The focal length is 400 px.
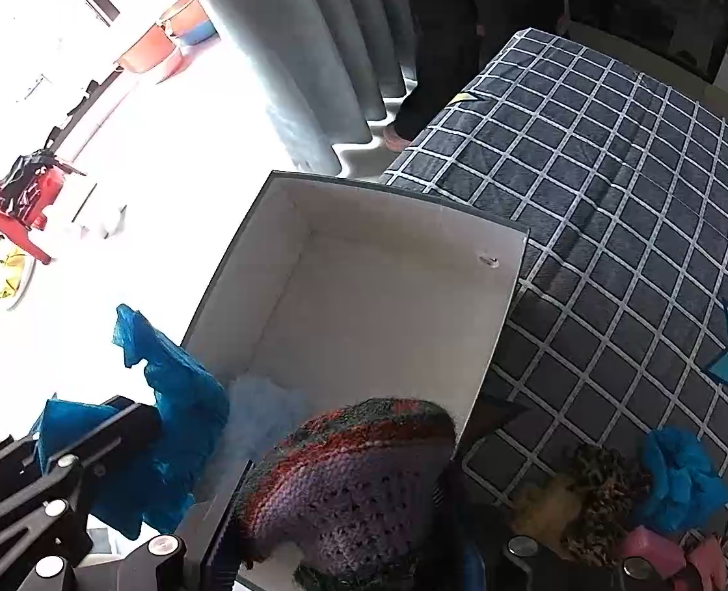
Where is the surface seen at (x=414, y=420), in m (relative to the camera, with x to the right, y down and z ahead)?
(0.012, 0.030, 0.093)

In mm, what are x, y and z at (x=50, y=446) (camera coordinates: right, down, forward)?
(-119, 52, 109)

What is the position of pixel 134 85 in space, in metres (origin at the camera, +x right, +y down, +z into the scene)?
(-1.235, -1.251, 1.768)

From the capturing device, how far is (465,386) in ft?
0.987

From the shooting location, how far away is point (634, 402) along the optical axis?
0.266 meters

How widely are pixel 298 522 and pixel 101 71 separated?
2475 mm

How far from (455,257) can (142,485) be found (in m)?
0.270

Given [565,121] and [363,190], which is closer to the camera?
[363,190]

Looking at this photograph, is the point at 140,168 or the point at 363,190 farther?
the point at 140,168

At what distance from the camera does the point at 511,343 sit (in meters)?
0.308

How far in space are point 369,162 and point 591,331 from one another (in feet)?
3.067

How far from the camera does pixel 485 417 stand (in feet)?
0.954

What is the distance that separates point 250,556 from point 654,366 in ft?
1.103

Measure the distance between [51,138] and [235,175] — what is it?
1.343 m

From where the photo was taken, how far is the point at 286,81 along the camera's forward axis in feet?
2.598

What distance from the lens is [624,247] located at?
31.6 centimetres

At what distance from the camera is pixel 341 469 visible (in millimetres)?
82

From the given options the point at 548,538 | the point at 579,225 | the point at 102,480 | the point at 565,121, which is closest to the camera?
the point at 102,480

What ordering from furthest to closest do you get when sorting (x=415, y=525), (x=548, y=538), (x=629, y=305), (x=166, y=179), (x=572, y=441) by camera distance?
(x=166, y=179) > (x=629, y=305) > (x=572, y=441) > (x=548, y=538) > (x=415, y=525)

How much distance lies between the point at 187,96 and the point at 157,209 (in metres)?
0.672

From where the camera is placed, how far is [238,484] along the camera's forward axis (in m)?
0.094

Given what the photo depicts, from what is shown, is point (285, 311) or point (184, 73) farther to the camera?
point (184, 73)

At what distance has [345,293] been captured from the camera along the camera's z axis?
352mm
